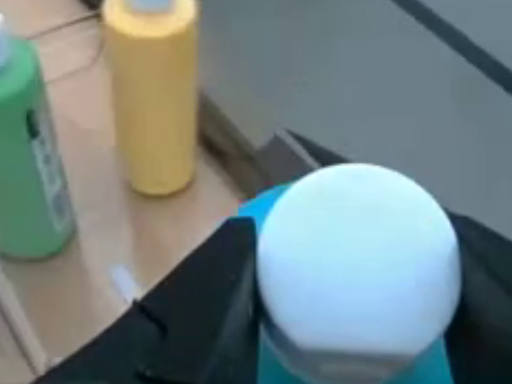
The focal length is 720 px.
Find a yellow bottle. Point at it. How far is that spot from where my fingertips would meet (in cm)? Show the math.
Where the fingertips would meet: pixel (346, 244), depth ≈ 10.9 cm
Yellow bottle: pixel (148, 7), depth ≈ 36.4 cm
Forward = object depth - fingertip depth = 36.4 - 10.9 = 25.5 cm
Right of the fingertips ≈ -7.6 cm
Down from the fingertips ≈ -7.7 cm
Straight-line distance = √(forward² + right² + down²) = √(25.5² + (-7.6)² + (-7.7)²) = 27.7 cm
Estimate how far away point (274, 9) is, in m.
1.99
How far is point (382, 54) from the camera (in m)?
1.90
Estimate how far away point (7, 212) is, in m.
0.39
